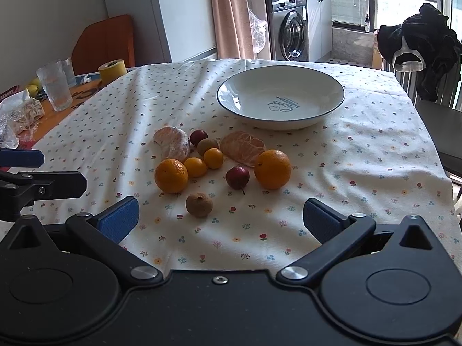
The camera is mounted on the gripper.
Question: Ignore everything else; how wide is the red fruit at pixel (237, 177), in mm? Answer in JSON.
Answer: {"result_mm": 27}

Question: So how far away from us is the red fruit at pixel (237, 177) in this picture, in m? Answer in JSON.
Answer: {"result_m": 0.282}

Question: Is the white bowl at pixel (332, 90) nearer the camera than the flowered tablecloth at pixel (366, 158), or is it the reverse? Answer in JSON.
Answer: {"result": "flowered tablecloth"}

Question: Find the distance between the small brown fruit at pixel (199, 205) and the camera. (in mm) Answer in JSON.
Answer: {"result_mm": 254}

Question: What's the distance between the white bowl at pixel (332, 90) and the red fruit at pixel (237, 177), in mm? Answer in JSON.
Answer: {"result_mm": 240}

